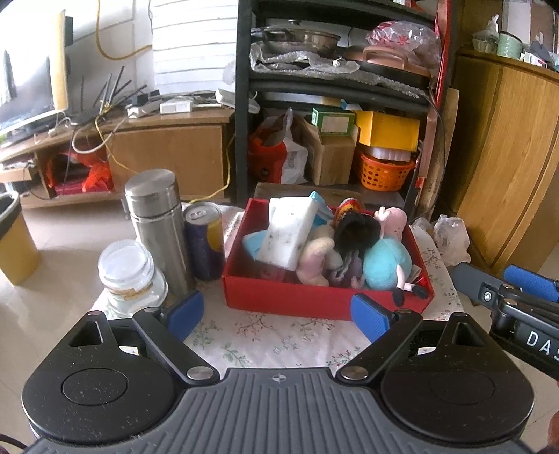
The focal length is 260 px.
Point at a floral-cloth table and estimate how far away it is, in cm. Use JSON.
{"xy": [280, 335], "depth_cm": 33.7}
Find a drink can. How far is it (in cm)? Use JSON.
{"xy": [204, 240], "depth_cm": 34.2}
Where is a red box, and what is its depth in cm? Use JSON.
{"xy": [315, 300], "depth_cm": 33.0}
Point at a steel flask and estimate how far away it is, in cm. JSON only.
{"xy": [159, 227], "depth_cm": 27.7}
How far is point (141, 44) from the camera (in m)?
0.791
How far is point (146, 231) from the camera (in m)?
0.273
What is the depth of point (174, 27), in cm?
71.3
